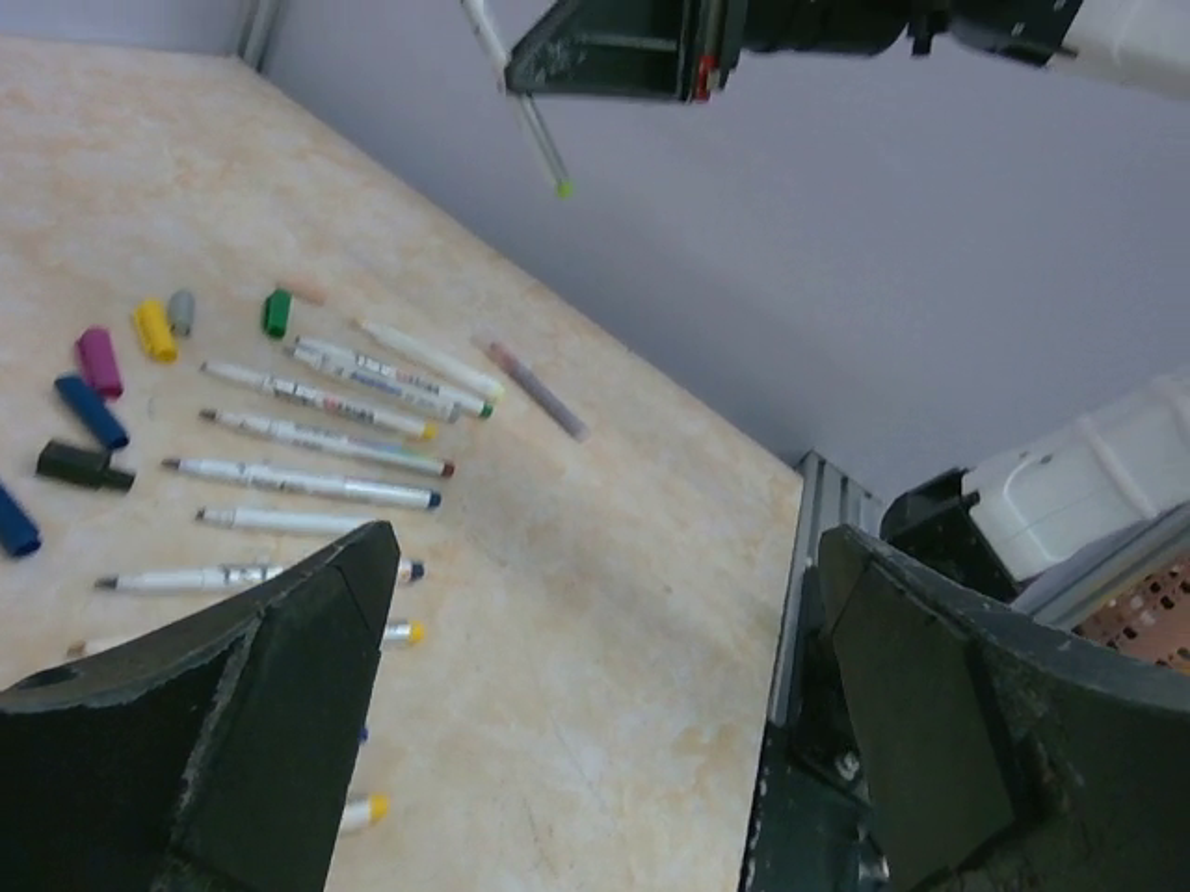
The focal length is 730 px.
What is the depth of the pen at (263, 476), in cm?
35.1
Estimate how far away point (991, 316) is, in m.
0.664
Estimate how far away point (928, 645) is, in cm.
9.6
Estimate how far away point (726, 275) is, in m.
0.721
